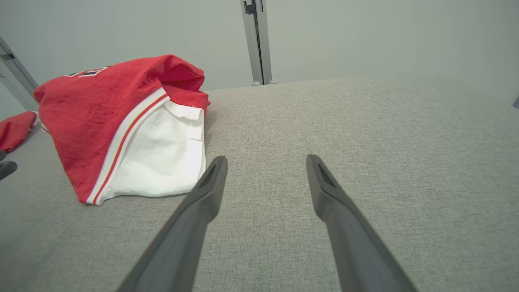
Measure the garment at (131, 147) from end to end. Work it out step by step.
True size: about 15.8 cm
Edges: (115, 65), (141, 195)
Apparent size = sqrt((141 - 115)^2 + (195 - 65)^2) = 133 px
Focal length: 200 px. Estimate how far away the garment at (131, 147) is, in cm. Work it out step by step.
Depth = focal length * true size / apparent size = 200 * 15.8 / 133 = 23.8 cm
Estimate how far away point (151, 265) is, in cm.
5.4
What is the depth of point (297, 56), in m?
0.719
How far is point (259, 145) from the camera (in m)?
0.261
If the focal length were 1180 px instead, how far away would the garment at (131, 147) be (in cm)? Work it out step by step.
Depth = focal length * true size / apparent size = 1180 * 15.8 / 133 = 140.2 cm
